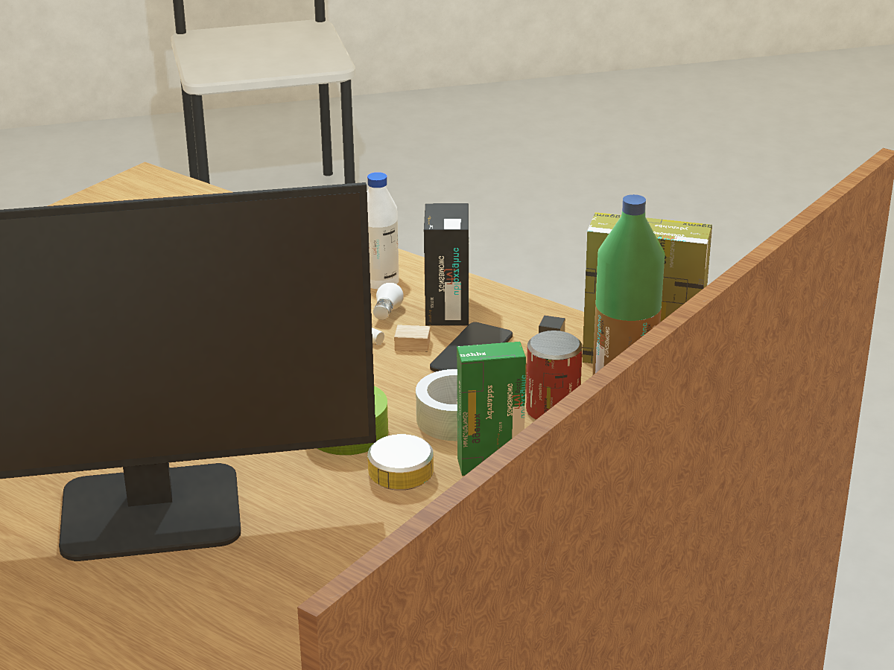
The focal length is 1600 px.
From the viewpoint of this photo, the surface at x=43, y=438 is 193 cm away.
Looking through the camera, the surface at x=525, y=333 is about 239 cm away.
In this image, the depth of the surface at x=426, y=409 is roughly 214 cm.
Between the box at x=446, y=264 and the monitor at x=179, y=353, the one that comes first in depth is the monitor.
